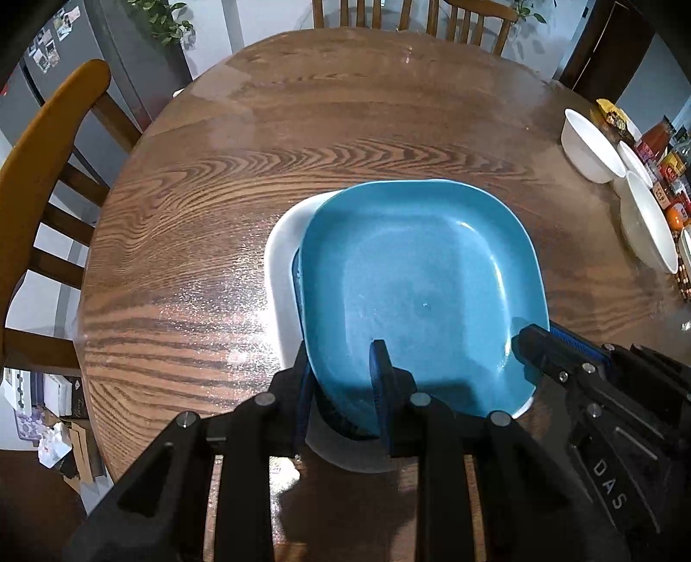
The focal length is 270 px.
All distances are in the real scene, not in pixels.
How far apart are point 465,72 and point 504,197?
25.9cm

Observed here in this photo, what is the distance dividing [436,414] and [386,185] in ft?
0.383

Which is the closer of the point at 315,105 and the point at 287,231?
the point at 287,231

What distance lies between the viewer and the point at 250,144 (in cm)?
19.0

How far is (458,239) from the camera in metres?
0.147

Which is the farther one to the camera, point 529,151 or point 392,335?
point 529,151

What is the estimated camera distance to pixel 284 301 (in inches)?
4.92

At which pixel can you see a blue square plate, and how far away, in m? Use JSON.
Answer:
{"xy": [419, 294], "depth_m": 0.137}

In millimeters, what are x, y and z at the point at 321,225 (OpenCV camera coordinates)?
(-13, -29, 133)

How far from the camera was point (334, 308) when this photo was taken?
0.424ft

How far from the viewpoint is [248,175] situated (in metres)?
0.177

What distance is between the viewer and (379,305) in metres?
0.133

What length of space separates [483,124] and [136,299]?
0.351m

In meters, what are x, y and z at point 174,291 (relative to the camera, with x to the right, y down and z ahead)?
(-0.111, 0.005, 0.145)

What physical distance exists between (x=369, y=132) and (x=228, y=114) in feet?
0.473

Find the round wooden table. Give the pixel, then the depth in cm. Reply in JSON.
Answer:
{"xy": [258, 143], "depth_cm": 19.0}

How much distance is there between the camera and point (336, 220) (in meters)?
0.137

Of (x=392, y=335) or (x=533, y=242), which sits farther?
(x=533, y=242)

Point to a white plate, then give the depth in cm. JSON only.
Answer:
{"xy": [281, 276], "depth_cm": 12.8}

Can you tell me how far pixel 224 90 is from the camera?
0.229 meters
